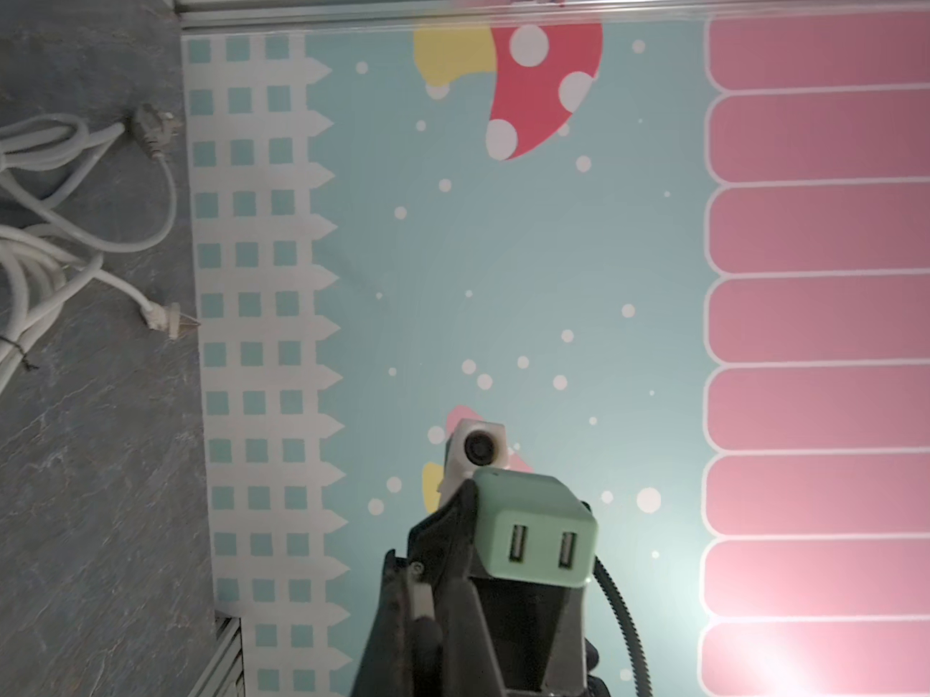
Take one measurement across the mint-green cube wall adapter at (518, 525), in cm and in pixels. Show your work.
Real size ≈ 4.6 cm
Endpoints: (477, 520), (595, 536)
Size in the image = √((595 - 477)² + (536 - 520)²) = 119 px
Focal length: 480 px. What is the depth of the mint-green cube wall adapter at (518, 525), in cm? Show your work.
Distance from the camera = focal length · real size / size in the image = 480 · 4.6 / 119 = 18.6 cm
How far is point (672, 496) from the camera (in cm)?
61.3
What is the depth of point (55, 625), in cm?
34.7
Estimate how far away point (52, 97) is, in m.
0.359
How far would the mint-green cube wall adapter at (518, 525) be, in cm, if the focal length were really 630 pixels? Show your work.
Distance from the camera = focal length · real size / size in the image = 630 · 4.6 / 119 = 24.4 cm
